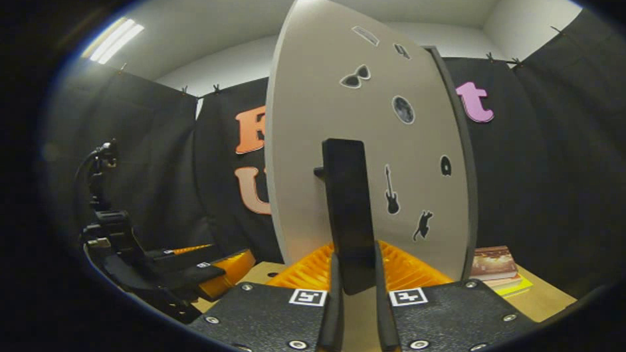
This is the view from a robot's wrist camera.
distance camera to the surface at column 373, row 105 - 6.2 in.
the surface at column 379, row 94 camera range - 6.4 in.
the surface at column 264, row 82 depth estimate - 25.5 in.
